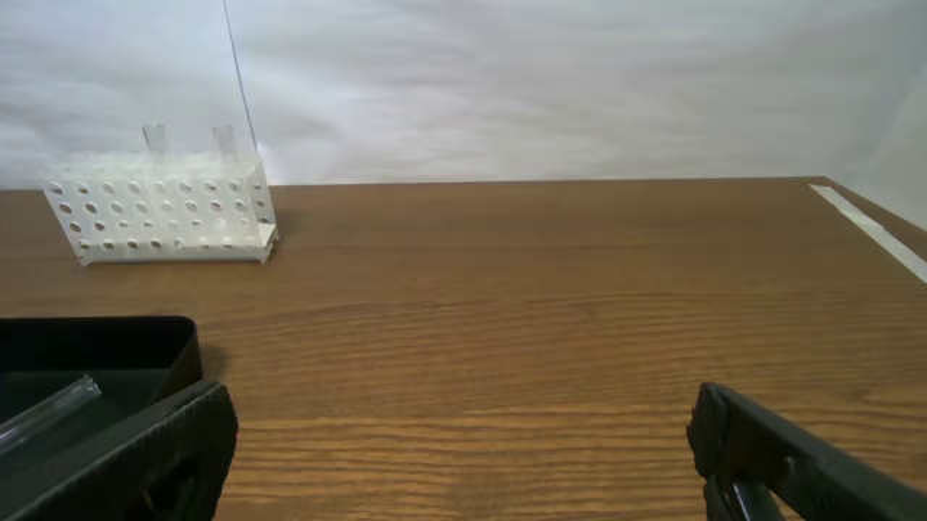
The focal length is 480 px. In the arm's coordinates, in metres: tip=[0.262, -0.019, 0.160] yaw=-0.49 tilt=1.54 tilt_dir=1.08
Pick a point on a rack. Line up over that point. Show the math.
Rack: pixel (161, 214)
Going straight down, the gripper lands: below the picture
Error right in the picture ≈ -0.284 m
Error up in the picture ≈ 0.324 m
Picture right, in the arm's axes = (cos(yaw), sin(yaw)) = (cos(-0.49), sin(-0.49)) = (0.882, -0.471)
Picture up, in the arm's axes = (-sin(yaw), cos(yaw)) = (0.471, 0.882)
Move = error right · picture right + error up · picture up = -0.284 · (0.882, -0.471) + 0.324 · (0.471, 0.882) = (-0.098, 0.420) m
Target = tip + move = (0.262, -0.019) + (-0.098, 0.420) = (0.164, 0.401) m
Distance to move = √((-0.098)² + 0.420²) = 0.431 m
Lined up before the move (within 0.02 m)? 0.431 ≥ 0.02, so no
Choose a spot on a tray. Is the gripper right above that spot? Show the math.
Tray: pixel (100, 340)
Going straight down, the gripper lands: below the picture
Error right in the picture ≈ -0.253 m
Error up in the picture ≈ 0.180 m
Picture right, in the arm's axes = (cos(yaw), sin(yaw)) = (cos(-0.49), sin(-0.49)) = (0.882, -0.471)
Picture up, in the arm's axes = (-sin(yaw), cos(yaw)) = (0.471, 0.882)
Move = error right · picture right + error up · picture up = -0.253 · (0.882, -0.471) + 0.180 · (0.471, 0.882) = (-0.138, 0.278) m
Target = tip + move = (0.262, -0.019) + (-0.138, 0.278) = (0.124, 0.259) m
Distance to move = √((-0.138)² + 0.278²) = 0.310 m
Lined up (within 0.02 m)? 0.310 ≥ 0.02, so no
